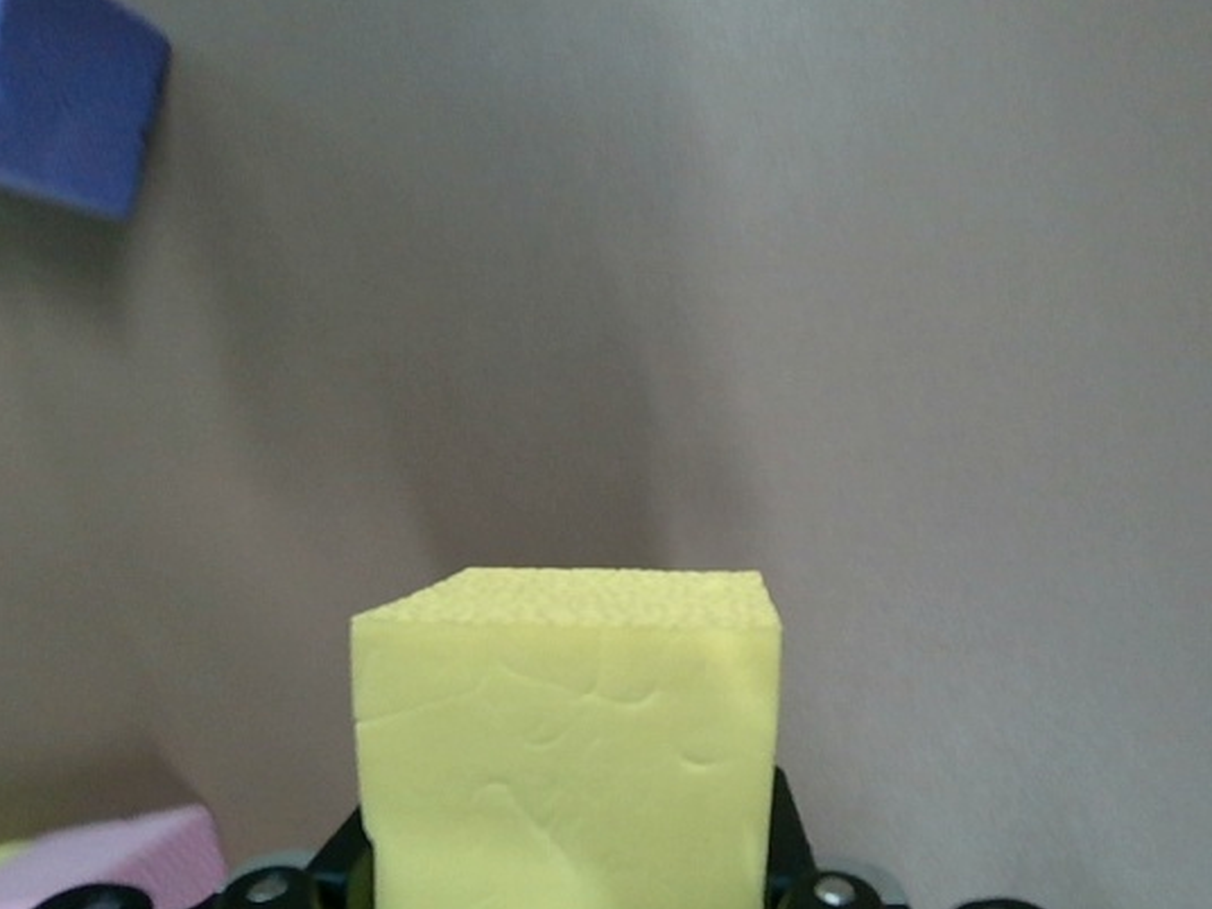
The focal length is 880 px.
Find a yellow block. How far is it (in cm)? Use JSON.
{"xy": [566, 726], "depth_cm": 12.0}
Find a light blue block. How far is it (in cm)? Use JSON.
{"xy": [37, 75], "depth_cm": 22.8}
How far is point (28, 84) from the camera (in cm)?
22.6
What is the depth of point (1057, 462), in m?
0.24
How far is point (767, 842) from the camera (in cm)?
13.0
